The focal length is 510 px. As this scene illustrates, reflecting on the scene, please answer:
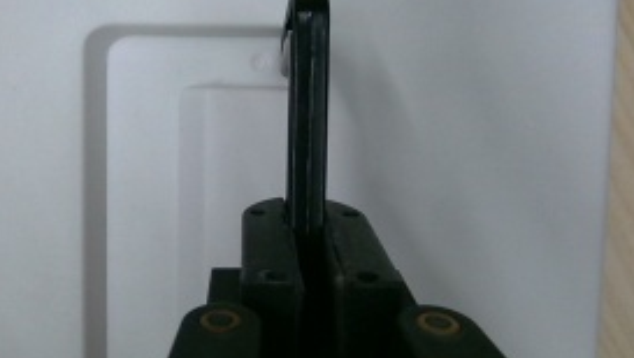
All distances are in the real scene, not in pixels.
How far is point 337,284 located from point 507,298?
0.12 meters

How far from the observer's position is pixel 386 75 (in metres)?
0.17

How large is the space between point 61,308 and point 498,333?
144mm

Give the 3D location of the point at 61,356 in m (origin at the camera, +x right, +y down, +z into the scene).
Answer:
(-0.082, 0.058, 0.151)

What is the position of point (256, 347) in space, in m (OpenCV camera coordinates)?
(-0.008, 0.022, 0.064)

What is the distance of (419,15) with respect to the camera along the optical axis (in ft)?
0.55

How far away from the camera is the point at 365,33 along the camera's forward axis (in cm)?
16.4

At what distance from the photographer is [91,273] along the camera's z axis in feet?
0.50

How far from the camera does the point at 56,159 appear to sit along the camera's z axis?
150 mm

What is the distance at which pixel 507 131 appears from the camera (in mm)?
172

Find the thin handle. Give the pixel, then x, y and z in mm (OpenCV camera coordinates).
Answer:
[307, 98], at (-2, -14, 90)

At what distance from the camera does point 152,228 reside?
0.15 meters

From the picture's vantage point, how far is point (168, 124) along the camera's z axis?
155 millimetres

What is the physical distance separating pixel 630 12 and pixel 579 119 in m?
0.04

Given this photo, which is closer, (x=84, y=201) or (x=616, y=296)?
(x=84, y=201)

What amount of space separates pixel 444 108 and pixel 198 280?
96mm

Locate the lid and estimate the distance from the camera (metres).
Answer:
(477, 156), 0.171 metres

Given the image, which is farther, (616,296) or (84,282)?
(616,296)
